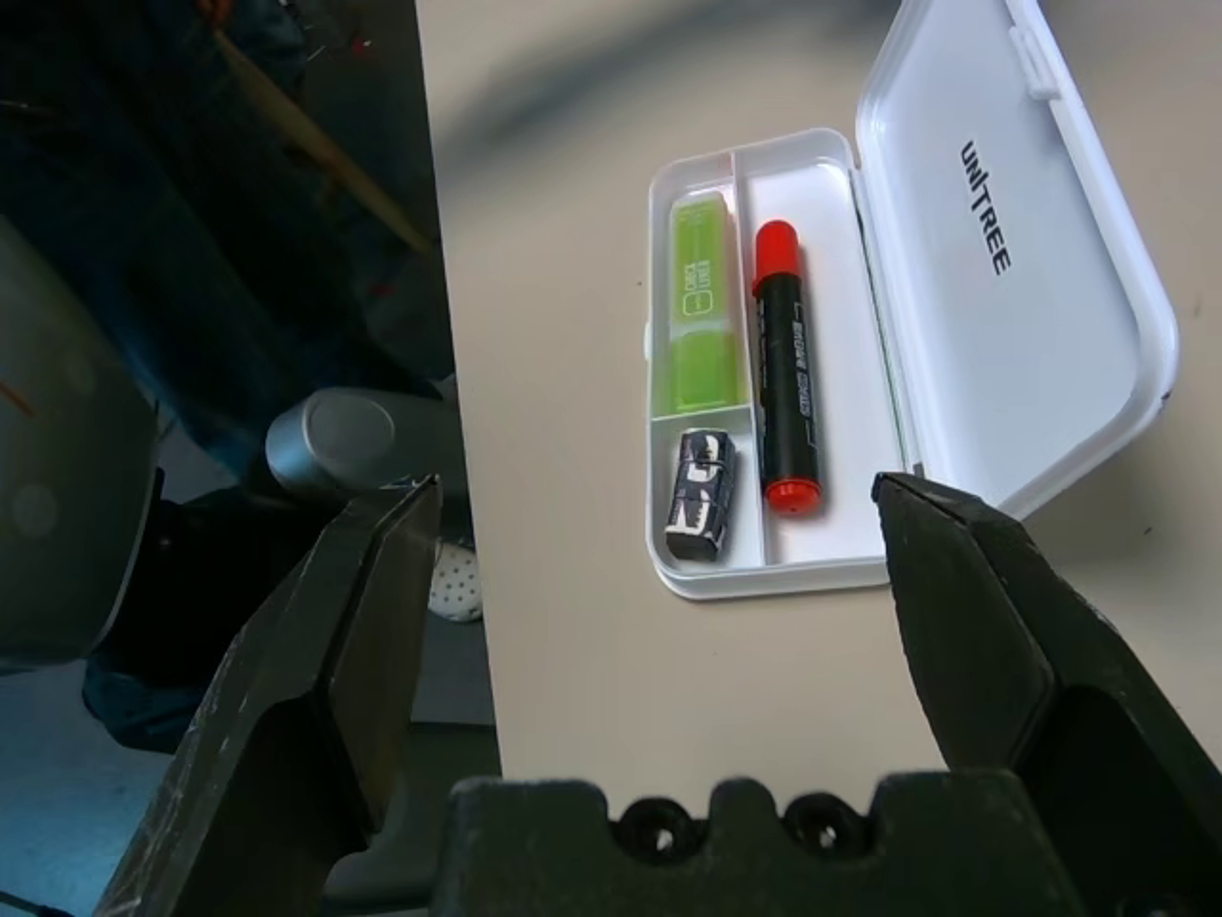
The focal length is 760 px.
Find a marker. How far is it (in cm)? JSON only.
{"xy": [787, 392], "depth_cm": 25.3}
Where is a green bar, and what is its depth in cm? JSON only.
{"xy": [701, 342], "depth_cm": 27.5}
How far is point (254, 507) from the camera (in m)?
0.462
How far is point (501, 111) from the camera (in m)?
0.410
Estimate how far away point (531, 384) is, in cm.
31.0
